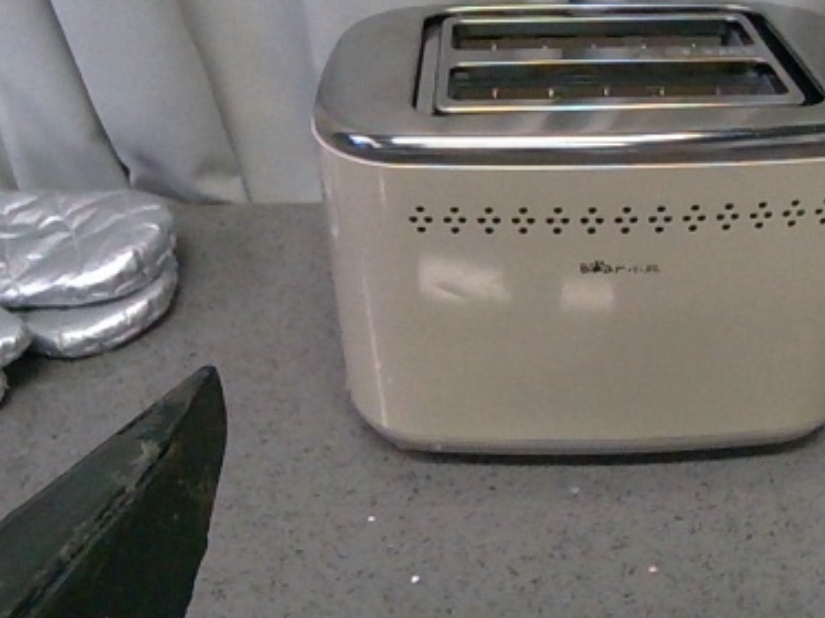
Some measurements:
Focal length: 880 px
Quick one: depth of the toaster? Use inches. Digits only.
13.5

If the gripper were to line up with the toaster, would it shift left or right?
right

